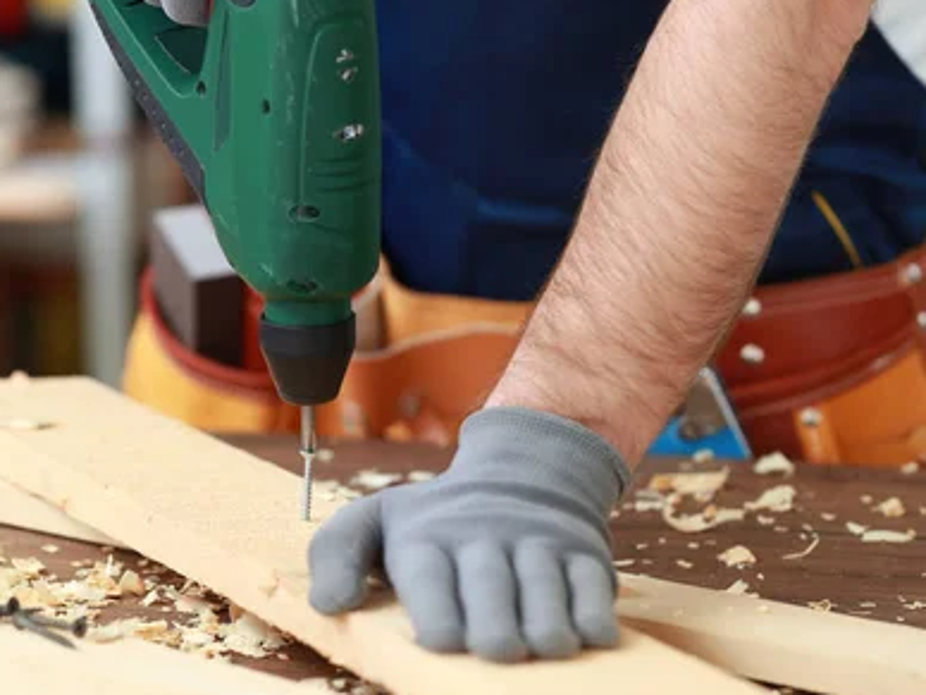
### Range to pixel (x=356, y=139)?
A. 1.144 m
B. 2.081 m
A

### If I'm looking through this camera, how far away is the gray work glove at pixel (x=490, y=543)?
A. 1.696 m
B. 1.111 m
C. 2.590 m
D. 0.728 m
B

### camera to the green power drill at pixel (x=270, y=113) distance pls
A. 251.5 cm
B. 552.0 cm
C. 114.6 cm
C

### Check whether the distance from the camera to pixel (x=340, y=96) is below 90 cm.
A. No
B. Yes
A

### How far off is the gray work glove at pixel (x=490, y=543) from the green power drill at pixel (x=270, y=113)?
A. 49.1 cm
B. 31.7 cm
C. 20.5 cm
C

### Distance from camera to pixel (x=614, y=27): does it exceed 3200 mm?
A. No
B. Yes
A

